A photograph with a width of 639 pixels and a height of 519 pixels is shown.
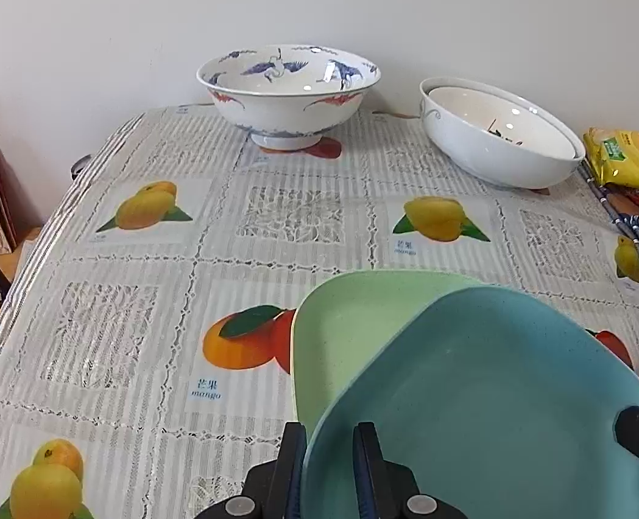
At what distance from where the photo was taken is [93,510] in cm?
13.8

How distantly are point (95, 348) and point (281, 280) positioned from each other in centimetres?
13.2

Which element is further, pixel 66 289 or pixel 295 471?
pixel 66 289

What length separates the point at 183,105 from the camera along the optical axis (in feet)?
1.497

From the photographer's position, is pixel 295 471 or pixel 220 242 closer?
pixel 295 471

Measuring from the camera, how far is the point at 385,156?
0.377 meters

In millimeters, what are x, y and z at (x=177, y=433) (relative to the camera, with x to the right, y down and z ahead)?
(-78, 90, 175)

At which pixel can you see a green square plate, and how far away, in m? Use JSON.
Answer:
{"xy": [353, 324], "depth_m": 0.209}

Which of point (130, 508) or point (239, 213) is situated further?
point (239, 213)

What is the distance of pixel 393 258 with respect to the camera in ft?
0.892

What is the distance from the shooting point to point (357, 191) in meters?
0.327

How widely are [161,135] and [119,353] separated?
28.5 cm

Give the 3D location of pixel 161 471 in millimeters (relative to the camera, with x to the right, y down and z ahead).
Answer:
(-84, 105, 159)

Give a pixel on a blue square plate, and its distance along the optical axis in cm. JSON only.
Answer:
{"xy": [493, 415], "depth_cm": 12.9}

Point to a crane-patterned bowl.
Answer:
(289, 90)

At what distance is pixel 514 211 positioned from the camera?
12.71 inches

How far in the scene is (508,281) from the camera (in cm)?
26.7

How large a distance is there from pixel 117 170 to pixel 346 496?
37.5 centimetres

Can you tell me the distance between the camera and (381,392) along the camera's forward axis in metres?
0.124

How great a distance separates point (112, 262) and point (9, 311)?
0.101 metres
